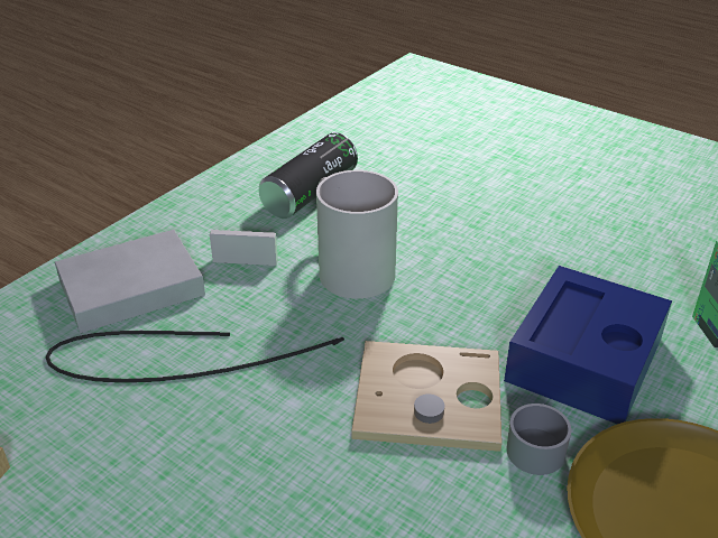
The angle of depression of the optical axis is 37 deg.
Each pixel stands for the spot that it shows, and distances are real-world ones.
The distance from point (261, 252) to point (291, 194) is 87mm.
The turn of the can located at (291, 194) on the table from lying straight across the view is 56 deg.
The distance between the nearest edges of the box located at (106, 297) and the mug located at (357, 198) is 119mm.
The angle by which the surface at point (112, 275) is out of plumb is 90 deg.
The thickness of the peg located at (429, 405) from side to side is 26mm.
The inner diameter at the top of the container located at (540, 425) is 44mm.
